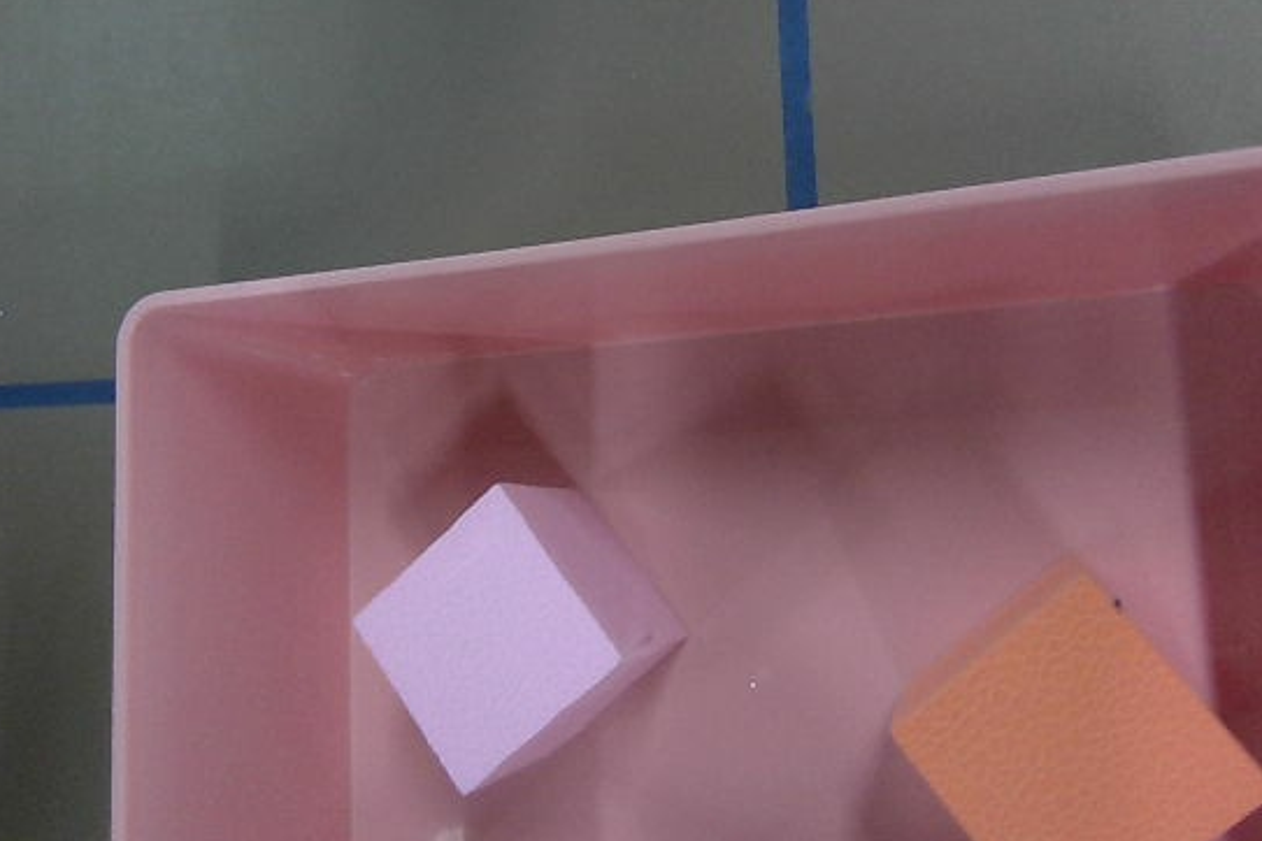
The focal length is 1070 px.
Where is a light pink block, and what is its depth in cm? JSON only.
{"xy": [526, 619], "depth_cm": 30.2}
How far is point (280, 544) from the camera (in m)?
0.363
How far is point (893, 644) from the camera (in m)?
0.329
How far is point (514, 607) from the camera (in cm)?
30.4
